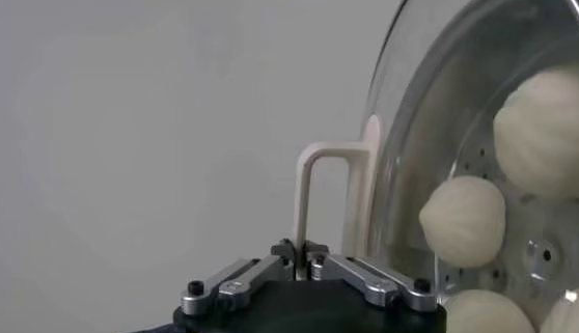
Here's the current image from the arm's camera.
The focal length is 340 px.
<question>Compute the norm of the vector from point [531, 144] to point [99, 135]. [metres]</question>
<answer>0.549 metres</answer>
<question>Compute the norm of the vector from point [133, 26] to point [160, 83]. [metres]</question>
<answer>0.089 metres</answer>
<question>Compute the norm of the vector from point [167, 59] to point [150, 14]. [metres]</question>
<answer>0.067 metres</answer>
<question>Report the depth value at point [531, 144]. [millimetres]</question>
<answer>211 millimetres</answer>
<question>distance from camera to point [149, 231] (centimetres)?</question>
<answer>55.4 centimetres</answer>
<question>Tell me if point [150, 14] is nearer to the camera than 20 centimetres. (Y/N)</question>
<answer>N</answer>
